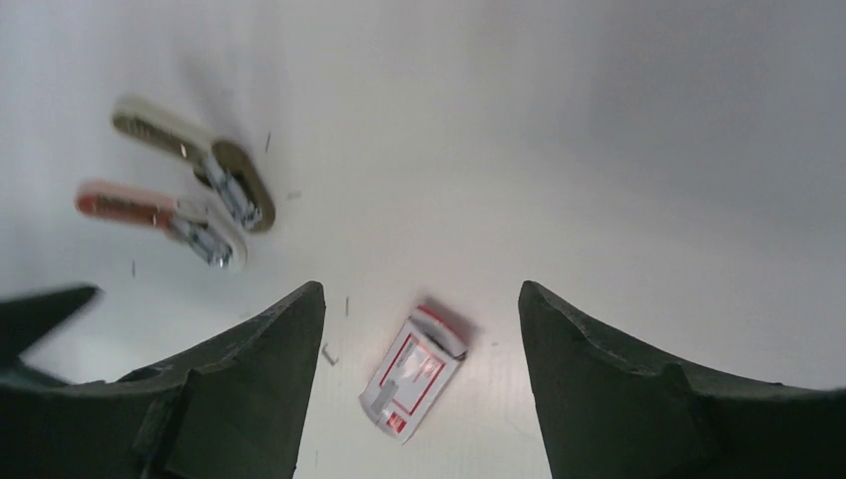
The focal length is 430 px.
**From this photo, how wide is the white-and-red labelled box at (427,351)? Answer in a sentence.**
The physical width of the white-and-red labelled box at (427,351) comes out to 3.7 centimeters.

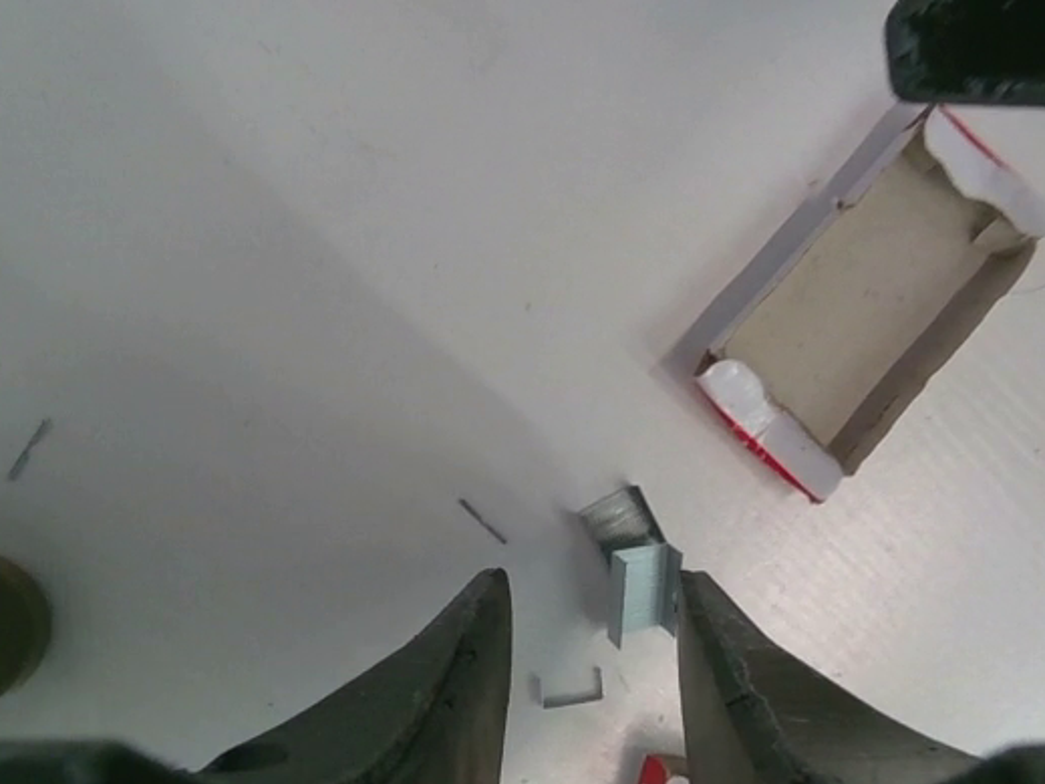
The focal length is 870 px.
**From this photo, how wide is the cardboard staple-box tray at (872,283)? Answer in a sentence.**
The physical width of the cardboard staple-box tray at (872,283) comes out to 4.4 centimeters.

